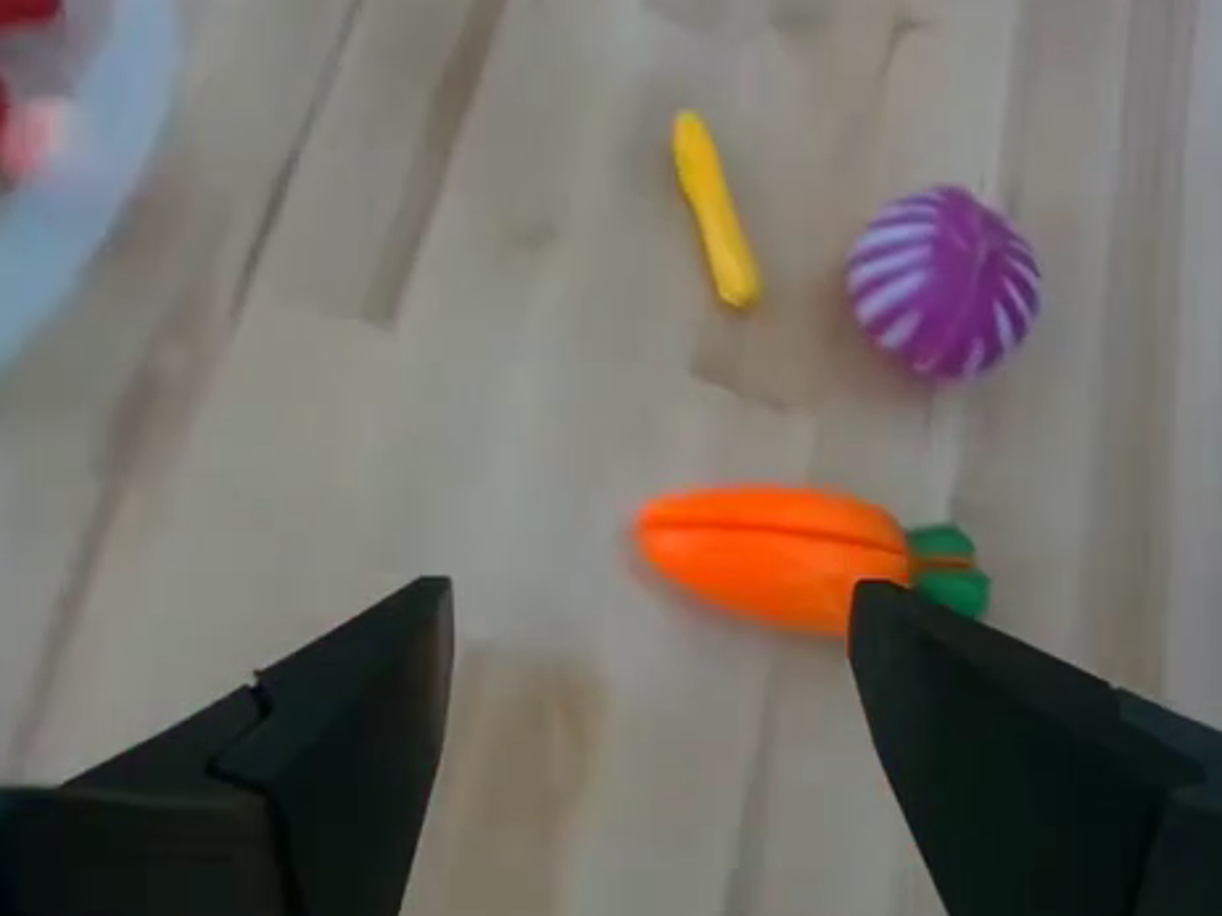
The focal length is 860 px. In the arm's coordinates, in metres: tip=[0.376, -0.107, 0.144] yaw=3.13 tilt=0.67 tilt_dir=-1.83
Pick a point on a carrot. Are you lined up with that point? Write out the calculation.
Carrot: at (782, 555)
Where the gripper would land if lowered vertically: (528, 677)
Offset right in the picture ~ 0.060 m
Offset up in the picture ~ 0.028 m
Picture right, in the arm's axes = (cos(yaw), sin(yaw)) = (cos(3.13), sin(3.13)) = (-1.000, 0.012)
Picture up, in the arm's axes = (-sin(yaw), cos(yaw)) = (-0.012, -1.000)
Move = offset right * picture right + offset up * picture up = 0.060 * (-1.000, 0.012) + 0.028 * (-0.012, -1.000) = (-0.060, -0.027) m
New position = tip + move = (0.376, -0.107) + (-0.060, -0.027) = (0.316, -0.134) m
Distance to move = sqrt((-0.060)**2 + (-0.027)**2) = 0.066 m
Lined up (within 0.02 m)? 0.066 >= 0.02, so no
